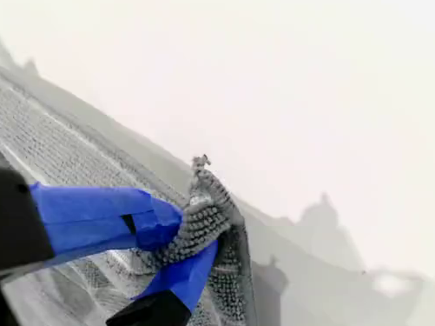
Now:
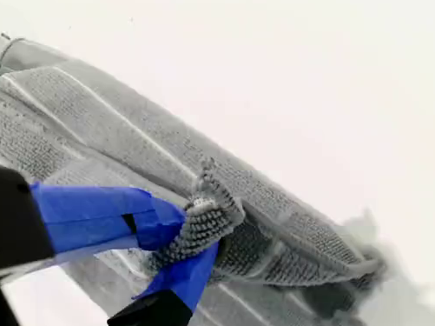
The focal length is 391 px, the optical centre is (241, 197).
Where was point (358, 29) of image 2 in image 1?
out of view
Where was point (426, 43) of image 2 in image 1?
out of view
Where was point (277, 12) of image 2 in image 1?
out of view
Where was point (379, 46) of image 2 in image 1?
out of view
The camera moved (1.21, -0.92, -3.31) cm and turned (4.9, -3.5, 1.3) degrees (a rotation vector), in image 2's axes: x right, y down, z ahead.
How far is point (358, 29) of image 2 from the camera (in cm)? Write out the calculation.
In image 1: out of view, so can't triangulate
Depth ≈ 17.6 cm
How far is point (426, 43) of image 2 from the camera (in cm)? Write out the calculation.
In image 1: out of view, so can't triangulate
Depth ≈ 16.2 cm
